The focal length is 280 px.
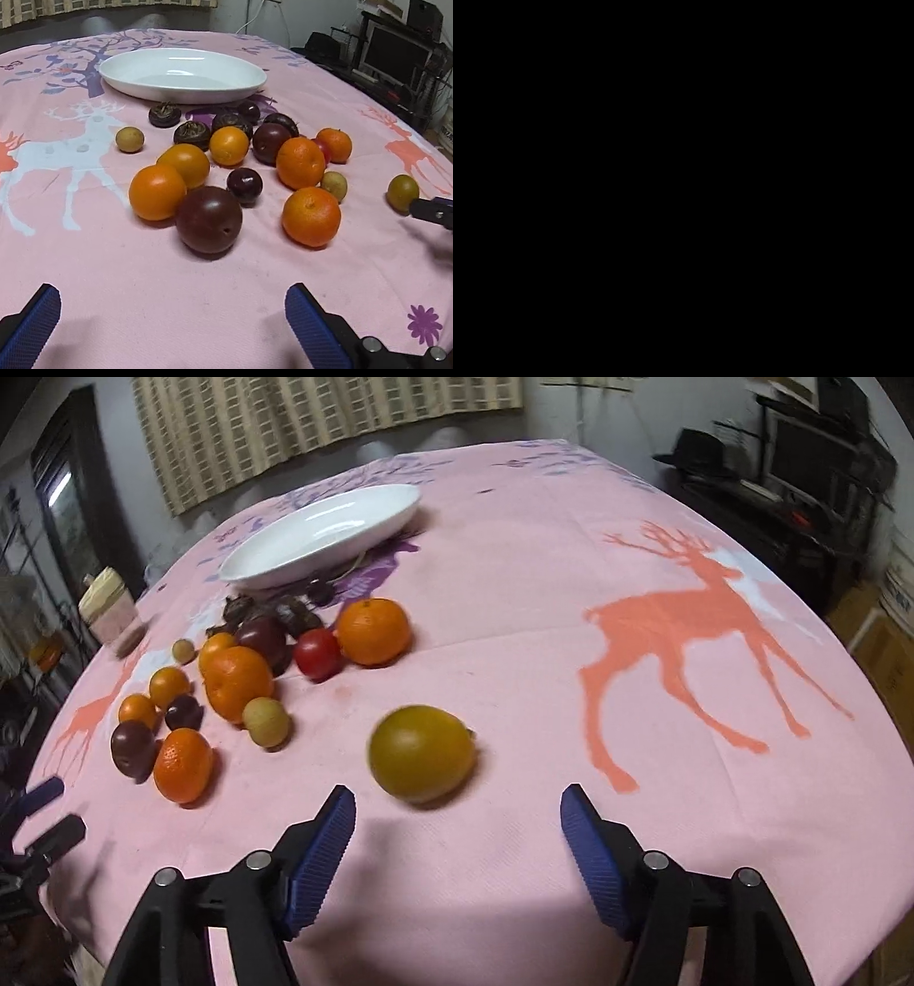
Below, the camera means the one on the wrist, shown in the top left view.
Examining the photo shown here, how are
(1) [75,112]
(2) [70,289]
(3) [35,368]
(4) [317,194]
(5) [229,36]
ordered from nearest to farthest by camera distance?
(3) [35,368], (2) [70,289], (4) [317,194], (1) [75,112], (5) [229,36]

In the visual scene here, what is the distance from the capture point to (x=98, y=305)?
127 millimetres

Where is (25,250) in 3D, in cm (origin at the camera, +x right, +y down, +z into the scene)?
(-13.0, 4.2, 14.2)

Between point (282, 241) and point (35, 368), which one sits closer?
point (35, 368)

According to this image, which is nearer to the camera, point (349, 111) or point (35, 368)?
point (35, 368)

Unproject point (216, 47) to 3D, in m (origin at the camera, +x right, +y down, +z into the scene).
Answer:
(-0.013, -0.377, 0.693)

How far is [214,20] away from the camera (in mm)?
1218

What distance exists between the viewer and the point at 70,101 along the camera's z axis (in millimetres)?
324

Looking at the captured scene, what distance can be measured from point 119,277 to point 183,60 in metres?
0.450

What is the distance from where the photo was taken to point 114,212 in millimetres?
185

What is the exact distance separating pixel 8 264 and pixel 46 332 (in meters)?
0.092

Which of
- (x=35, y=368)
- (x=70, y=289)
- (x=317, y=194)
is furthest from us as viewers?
(x=317, y=194)

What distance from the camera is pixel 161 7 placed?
107.3 cm

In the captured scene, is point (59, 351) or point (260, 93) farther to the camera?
point (260, 93)

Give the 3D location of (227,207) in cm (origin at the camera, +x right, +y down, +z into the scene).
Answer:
(0.1, 1.3, 16.2)

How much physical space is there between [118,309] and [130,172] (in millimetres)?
126

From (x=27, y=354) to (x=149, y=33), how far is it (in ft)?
2.707

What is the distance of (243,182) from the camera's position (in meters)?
0.203

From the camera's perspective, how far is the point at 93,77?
40.0 centimetres

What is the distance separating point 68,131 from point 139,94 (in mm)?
99

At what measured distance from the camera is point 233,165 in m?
0.255

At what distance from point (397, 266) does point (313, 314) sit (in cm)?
13.9

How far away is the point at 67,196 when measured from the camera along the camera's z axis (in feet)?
0.616
